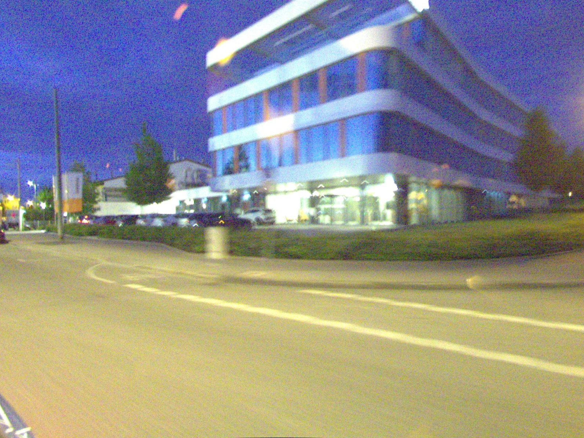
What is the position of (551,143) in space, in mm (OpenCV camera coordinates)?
(18753, -5285, 26866)

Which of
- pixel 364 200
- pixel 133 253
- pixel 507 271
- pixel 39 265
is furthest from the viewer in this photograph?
pixel 364 200

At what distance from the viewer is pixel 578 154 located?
4393cm

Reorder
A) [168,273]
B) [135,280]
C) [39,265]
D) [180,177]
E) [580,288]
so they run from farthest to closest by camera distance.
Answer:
[180,177], [39,265], [168,273], [135,280], [580,288]

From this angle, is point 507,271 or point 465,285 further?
point 507,271

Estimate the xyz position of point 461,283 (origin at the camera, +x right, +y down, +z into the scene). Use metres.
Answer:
(3.49, 1.29, 7.62)

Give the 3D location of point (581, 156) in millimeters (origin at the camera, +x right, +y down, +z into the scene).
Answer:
(33993, -7100, 43717)

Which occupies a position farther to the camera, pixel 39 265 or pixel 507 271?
pixel 39 265

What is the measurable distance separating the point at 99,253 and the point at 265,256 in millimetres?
11915

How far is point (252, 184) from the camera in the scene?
28.3 metres

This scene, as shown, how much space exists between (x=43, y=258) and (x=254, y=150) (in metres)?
15.5

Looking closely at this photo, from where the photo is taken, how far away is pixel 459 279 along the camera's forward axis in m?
7.97

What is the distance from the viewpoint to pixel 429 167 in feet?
83.7

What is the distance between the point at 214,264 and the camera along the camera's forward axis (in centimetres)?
1266

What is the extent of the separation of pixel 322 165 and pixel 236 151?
9.63 meters

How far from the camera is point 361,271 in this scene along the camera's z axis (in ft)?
31.4

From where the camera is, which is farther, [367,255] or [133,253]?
[133,253]

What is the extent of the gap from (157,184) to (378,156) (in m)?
18.4

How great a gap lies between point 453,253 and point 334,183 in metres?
15.0

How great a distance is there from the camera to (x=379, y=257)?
1045cm

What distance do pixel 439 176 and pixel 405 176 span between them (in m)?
6.70

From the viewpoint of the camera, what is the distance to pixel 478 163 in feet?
124

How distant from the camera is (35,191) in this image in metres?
78.0
